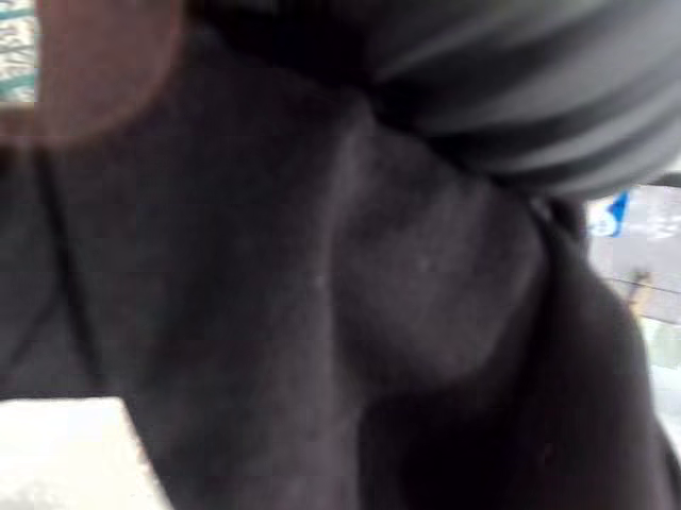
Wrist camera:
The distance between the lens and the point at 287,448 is 0.05 m.
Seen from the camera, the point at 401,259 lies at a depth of 0.06 m.
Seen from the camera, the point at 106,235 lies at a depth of 0.05 m.
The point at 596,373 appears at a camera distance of 0.06 m.
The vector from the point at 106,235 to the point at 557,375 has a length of 0.08 m.
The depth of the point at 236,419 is 0.05 m.
